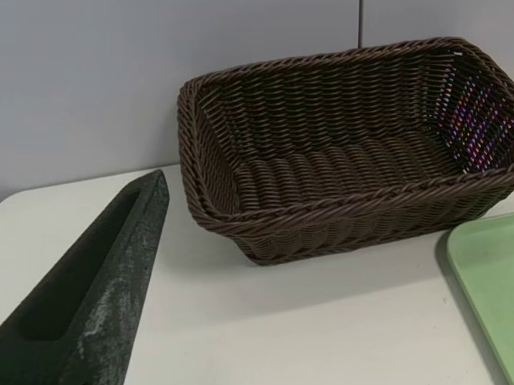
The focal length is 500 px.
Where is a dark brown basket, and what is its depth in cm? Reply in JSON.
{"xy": [360, 146], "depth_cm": 54.1}
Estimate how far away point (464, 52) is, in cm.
49.1
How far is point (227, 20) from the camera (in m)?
0.447
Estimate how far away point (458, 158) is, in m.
0.513
